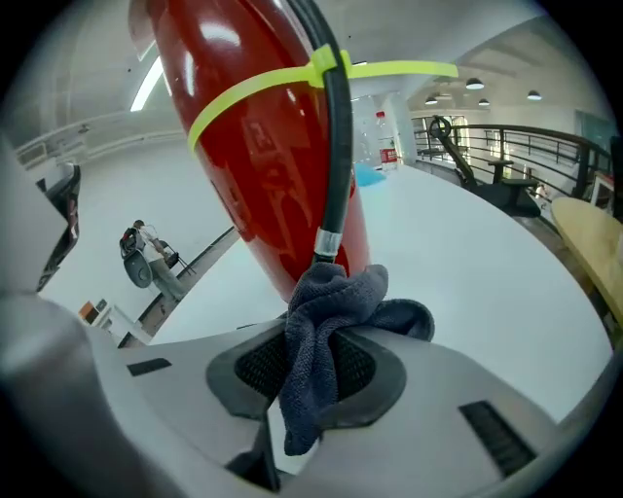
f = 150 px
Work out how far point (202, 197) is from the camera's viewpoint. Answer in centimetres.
323.1 cm

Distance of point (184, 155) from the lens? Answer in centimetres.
267.1 cm

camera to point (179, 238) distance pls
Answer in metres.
2.652 m

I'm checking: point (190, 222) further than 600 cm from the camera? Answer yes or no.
no

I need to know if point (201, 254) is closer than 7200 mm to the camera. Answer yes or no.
yes

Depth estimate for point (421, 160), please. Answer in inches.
141.7 in

